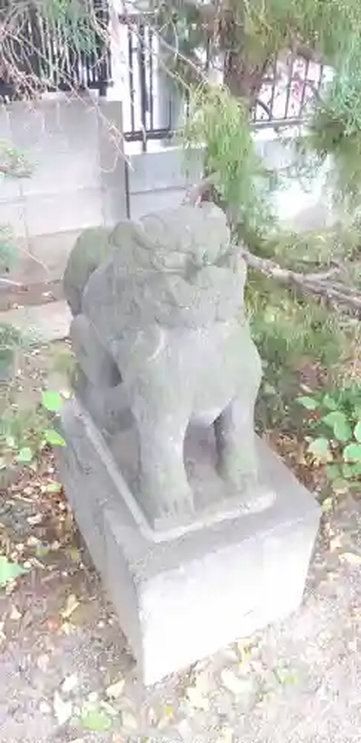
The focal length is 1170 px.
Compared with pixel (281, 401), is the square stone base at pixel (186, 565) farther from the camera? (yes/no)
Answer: No.
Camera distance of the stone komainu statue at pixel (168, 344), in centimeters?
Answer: 224.2 cm.
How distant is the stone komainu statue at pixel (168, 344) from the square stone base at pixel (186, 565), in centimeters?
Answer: 46.4 cm.
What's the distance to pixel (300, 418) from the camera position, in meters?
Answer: 3.261 m.
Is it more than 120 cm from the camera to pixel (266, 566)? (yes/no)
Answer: Yes.
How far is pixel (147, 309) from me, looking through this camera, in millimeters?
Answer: 2220 mm.
